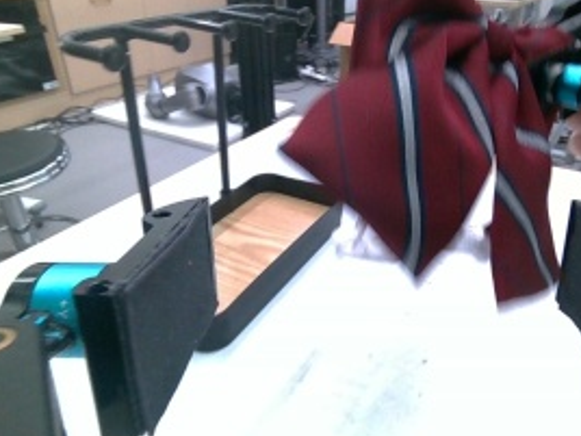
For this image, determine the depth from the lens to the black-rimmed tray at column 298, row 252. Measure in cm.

Measured from the camera, the black-rimmed tray at column 298, row 252 is 37.8 cm away.

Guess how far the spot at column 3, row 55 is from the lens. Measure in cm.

The spot at column 3, row 55 sits 235.2 cm from the camera.

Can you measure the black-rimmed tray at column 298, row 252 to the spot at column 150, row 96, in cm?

The 3D distance between the black-rimmed tray at column 298, row 252 and the spot at column 150, row 96 comes to 241.0 cm.

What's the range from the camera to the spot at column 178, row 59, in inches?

The distance from the camera to the spot at column 178, row 59 is 120.2 in.

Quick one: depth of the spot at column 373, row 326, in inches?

Along the camera's viewing axis, the spot at column 373, row 326 is 13.0 in out.

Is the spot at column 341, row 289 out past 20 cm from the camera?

yes

